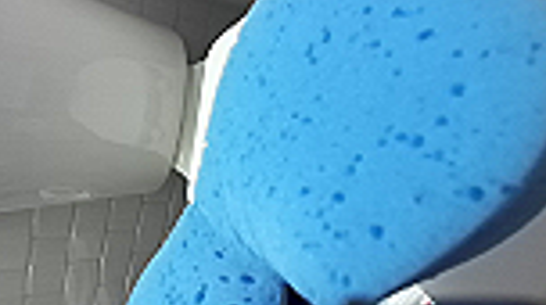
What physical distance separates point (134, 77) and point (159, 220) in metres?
0.490

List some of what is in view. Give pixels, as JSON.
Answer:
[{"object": "sponge", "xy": [368, 134]}]

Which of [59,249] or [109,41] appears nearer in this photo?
[109,41]

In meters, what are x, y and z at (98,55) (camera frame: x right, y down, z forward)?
(-0.278, -0.155, 0.485)

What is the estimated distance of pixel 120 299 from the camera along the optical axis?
88.1 cm

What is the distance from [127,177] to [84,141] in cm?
10.8

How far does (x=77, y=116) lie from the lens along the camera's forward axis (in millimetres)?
481

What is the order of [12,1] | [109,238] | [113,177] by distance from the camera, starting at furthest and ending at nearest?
1. [109,238]
2. [113,177]
3. [12,1]

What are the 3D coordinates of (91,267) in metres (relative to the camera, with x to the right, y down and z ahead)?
(-0.483, 0.306, 0.806)

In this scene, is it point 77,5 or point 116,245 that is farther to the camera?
point 116,245

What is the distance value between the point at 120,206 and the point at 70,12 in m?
0.506

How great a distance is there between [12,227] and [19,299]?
0.646 feet

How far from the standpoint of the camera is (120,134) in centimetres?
53.2

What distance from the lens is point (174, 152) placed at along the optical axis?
24.27 inches

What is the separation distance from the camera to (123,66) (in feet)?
1.689

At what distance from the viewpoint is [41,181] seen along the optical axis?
492 mm

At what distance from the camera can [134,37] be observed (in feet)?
1.738

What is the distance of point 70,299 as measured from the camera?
796 millimetres
